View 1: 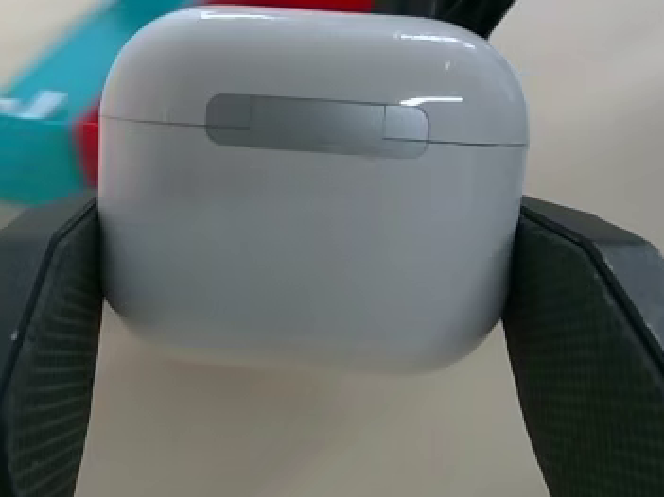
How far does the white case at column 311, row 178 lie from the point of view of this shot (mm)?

The white case at column 311, row 178 sits about 86 mm away.

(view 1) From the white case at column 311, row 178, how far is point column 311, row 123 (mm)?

It's about 6 mm.

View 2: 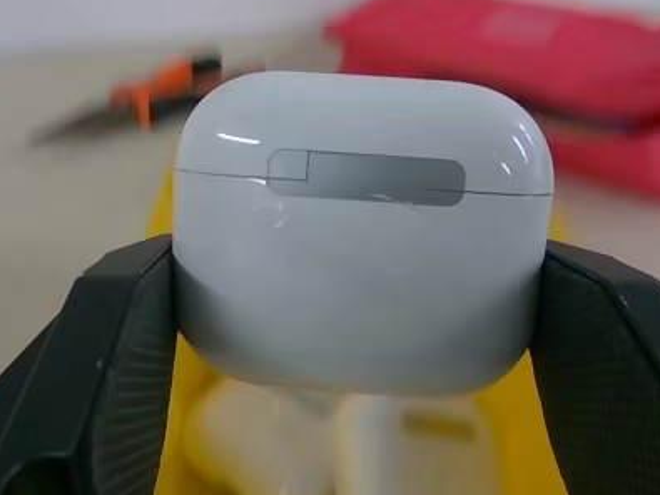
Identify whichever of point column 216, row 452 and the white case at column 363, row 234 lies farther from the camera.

Point column 216, row 452 is further away.

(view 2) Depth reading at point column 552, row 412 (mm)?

About 88 mm.

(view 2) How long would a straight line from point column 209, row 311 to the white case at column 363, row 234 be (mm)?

roughly 23 mm

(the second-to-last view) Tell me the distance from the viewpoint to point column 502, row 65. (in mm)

Its depth is about 88 mm.

